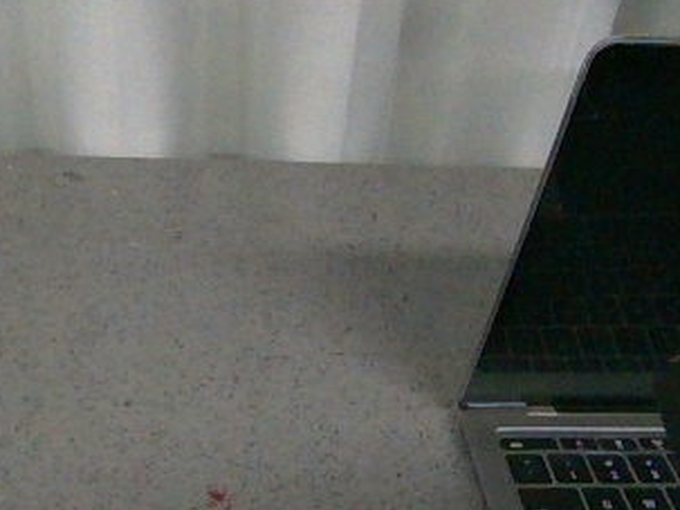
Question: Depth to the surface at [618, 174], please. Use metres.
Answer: approx. 0.350 m

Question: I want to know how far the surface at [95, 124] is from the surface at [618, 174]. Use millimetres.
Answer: approx. 358 mm

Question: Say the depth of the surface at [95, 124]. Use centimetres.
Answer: approx. 58.2 cm

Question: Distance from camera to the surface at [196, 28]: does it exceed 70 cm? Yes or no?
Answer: no

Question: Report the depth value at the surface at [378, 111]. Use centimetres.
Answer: approx. 61.2 cm

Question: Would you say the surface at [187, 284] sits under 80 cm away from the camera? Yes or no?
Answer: yes

